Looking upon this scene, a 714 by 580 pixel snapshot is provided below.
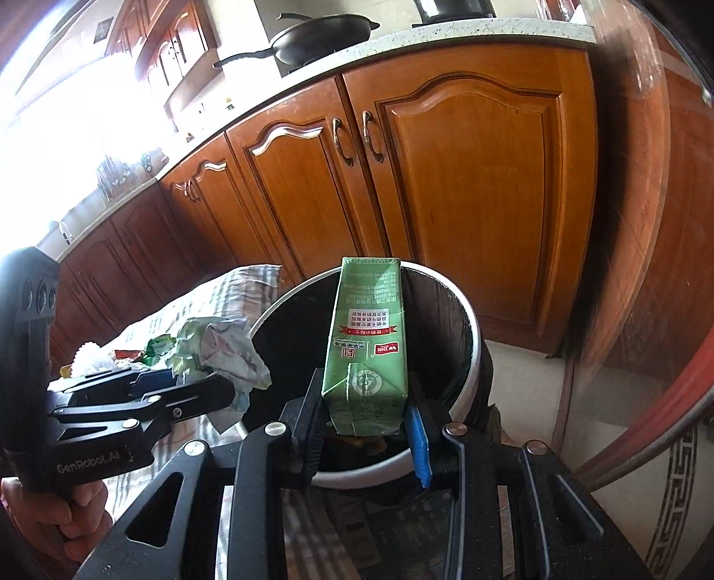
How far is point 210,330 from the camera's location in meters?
0.144

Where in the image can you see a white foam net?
(91,354)

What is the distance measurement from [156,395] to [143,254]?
159.0 cm

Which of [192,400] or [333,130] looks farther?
[333,130]

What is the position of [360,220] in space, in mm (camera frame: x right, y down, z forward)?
(-5, -208, 646)

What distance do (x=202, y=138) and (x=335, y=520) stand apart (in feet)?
3.450

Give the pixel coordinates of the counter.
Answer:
(469, 29)

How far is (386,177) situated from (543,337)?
0.535 meters

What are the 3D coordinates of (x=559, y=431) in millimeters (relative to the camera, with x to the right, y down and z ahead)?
(457, 291, 468)

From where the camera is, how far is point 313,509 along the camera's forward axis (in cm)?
16.4

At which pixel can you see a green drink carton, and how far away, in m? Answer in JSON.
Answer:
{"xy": [367, 338], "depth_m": 0.113}

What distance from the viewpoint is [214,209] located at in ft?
3.214

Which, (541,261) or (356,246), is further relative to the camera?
(356,246)

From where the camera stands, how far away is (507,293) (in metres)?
0.563

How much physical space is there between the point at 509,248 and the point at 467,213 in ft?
0.369

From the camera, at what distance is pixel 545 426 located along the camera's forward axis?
514mm

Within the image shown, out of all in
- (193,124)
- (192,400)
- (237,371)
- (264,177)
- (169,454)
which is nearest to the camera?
(192,400)

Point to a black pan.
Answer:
(321, 33)

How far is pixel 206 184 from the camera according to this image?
2.905 ft

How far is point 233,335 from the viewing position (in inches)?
6.03

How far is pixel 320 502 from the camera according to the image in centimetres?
17.6
